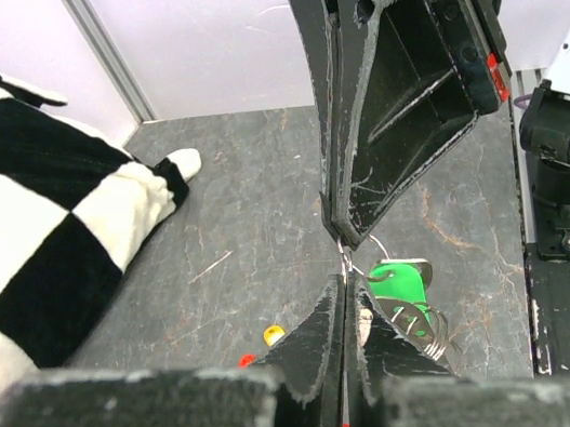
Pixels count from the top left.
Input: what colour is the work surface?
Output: dark grey
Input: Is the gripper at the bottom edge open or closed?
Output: Its finger tips are closed together.
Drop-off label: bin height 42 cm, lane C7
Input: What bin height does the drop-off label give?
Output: 42 cm
Input: Checking: how far is the table at (212,214) from my camera right now?
Output: 71cm.
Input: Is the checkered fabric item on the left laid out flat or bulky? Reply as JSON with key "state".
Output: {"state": "bulky"}
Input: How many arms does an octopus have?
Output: eight
Input: What's the z-distance of the spot at pixel (174,222) from the camera?
Output: 73cm.
Input: Distance from camera: which is greater, the spot at pixel (400,201) or the spot at pixel (296,371)?
Output: The spot at pixel (400,201).
